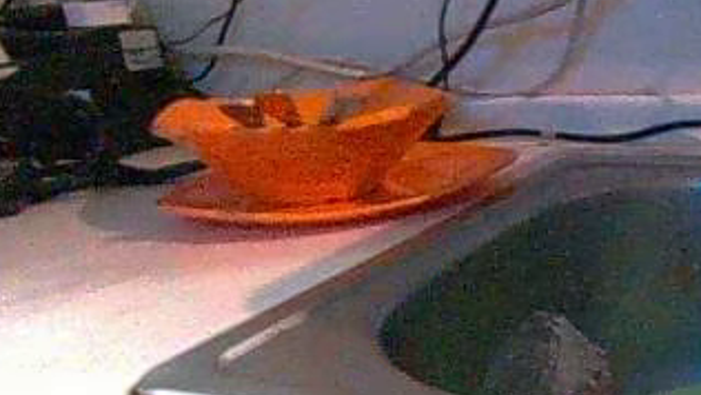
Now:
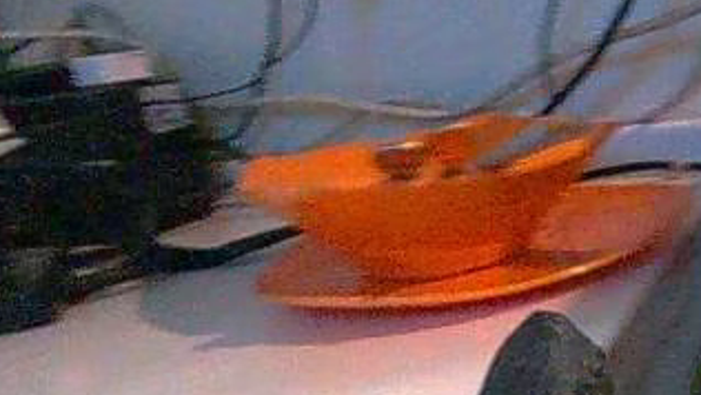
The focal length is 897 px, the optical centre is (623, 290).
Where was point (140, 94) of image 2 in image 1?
[121, 37]
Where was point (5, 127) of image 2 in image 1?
[6, 57]
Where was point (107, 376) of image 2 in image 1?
[36, 253]
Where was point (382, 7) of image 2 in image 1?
out of view
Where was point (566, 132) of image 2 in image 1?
[419, 98]
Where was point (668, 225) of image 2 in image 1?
[498, 180]
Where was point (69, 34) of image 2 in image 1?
out of view
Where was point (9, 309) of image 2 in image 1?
out of view
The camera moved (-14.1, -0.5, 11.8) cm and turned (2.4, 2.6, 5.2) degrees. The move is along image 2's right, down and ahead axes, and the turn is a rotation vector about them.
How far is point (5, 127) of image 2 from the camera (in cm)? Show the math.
Same point in image 1: (6, 57)
Lens distortion: small
Without the rotation = (6, 57) rotated by (-2.4, -2.6, -5.2) degrees = (-68, 149)
Parallax in x = -68 − 5 = -73 px
Pixels from centre = -68 − 623 = -691 px
Depth = (focal length × move right − pixels from centre × move ahead) / parallax = (897 × (-14.1) − (-691) × 11.8) / (-73) = (-12647.7 − (-8153.8)) / (-73) = -4493.9 / (-73) = 61.6 cm
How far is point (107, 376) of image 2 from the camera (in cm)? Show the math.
Same point in image 1: (36, 253)
Lens distortion: small
Without the rotation = (36, 253) rotated by (-2.4, -2.6, -5.2) degrees = (-23, 347)
Parallax in x = -23 − 107 = -130 px
Pixels from centre = -23 − 623 = -646 px
Depth = (focal length × move right − pixels from centre × move ahead) / parallax = (897 × (-14.1) − (-646) × 11.8) / (-130) = (-12647.7 − (-7622.8)) / (-130) = -5024.9 / (-130) = 38.7 cm
